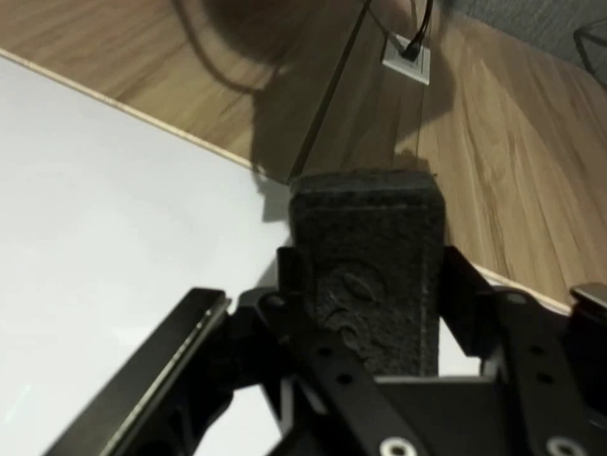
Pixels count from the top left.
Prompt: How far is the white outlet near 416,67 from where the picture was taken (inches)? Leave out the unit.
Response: 30.5

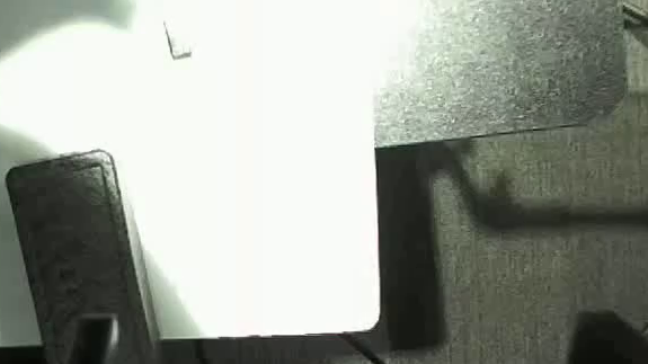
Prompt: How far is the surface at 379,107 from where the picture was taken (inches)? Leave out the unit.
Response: 17.1

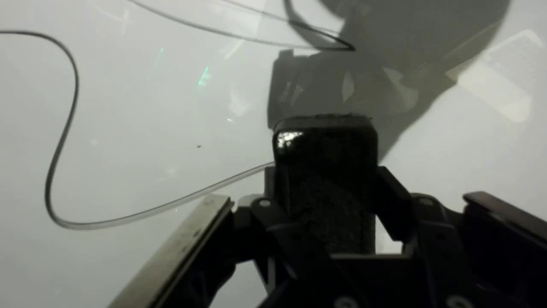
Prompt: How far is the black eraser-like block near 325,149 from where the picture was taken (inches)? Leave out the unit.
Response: 5.8

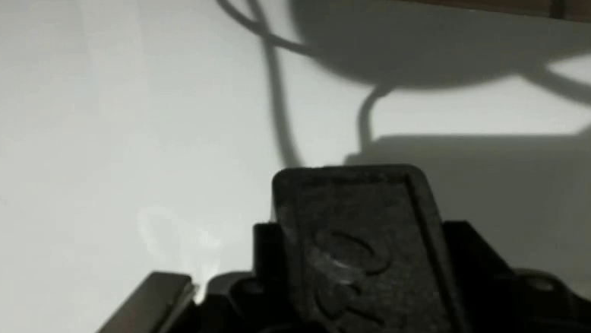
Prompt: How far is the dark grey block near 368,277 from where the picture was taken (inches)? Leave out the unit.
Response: 5.5

